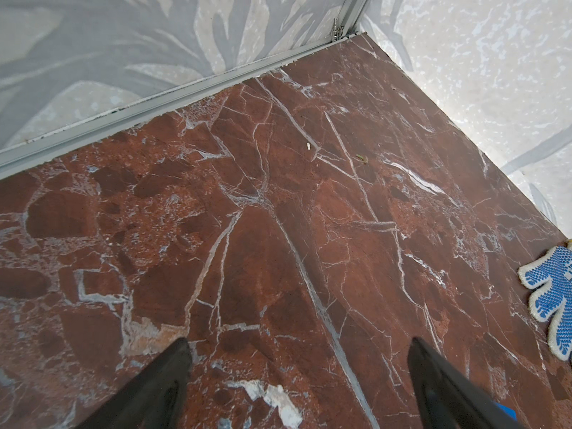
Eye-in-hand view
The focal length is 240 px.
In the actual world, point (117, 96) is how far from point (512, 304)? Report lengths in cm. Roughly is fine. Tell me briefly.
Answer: The straight-line distance between point (117, 96) and point (512, 304) is 49 centimeters.
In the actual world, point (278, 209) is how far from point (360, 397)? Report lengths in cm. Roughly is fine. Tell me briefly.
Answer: The straight-line distance between point (278, 209) and point (360, 397) is 15 centimeters.
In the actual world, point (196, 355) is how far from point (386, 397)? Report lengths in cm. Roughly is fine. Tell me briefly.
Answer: The straight-line distance between point (196, 355) and point (386, 397) is 15 centimeters.
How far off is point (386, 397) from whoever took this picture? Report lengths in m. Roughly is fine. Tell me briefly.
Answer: The camera sees point (386, 397) at a depth of 0.18 meters.
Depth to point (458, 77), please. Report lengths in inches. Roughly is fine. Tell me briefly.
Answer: Measured from the camera, point (458, 77) is 16 inches away.
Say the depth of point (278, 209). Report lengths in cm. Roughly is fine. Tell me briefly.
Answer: Along the camera's viewing axis, point (278, 209) is 22 centimeters out.
